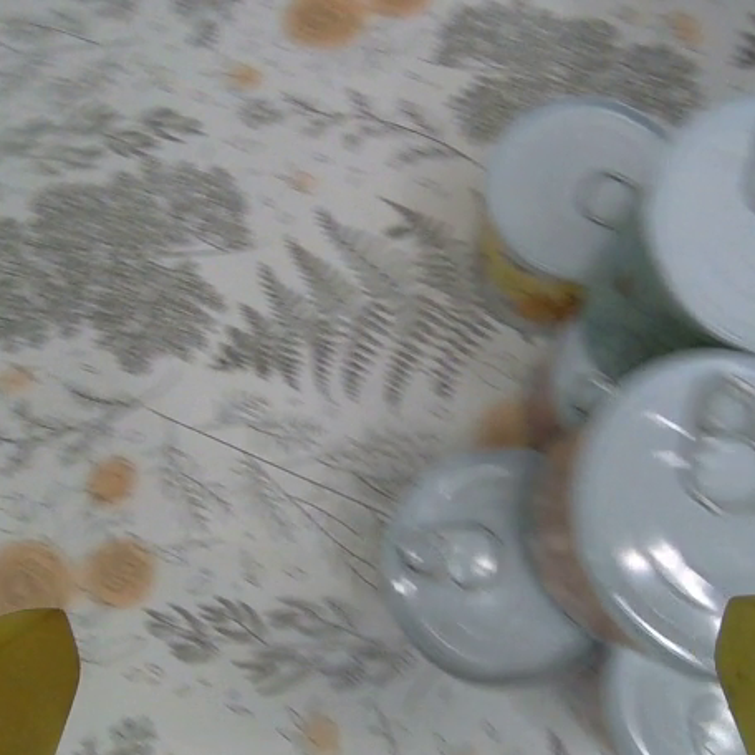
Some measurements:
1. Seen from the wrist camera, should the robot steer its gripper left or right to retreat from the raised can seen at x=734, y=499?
left
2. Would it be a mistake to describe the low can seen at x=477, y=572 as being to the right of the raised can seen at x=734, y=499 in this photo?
yes
